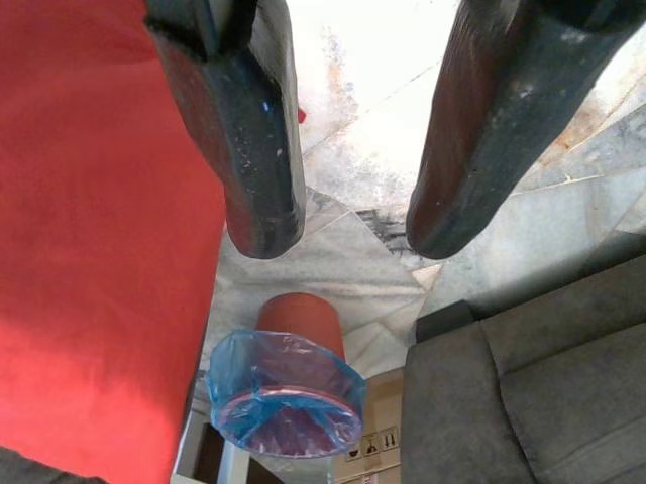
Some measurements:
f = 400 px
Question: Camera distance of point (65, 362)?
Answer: Roughly 23.9 cm

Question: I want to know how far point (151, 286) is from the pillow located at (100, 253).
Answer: Roughly 4.3 cm

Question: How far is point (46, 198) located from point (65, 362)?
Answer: Roughly 10.6 cm

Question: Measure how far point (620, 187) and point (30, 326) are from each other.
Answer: Roughly 87.4 cm

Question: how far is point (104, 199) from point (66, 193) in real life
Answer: Roughly 2.7 cm

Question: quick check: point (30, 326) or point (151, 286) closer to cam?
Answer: Point (30, 326)

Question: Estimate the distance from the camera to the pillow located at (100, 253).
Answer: Roughly 27.3 cm

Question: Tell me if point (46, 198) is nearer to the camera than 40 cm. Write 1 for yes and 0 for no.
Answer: 1

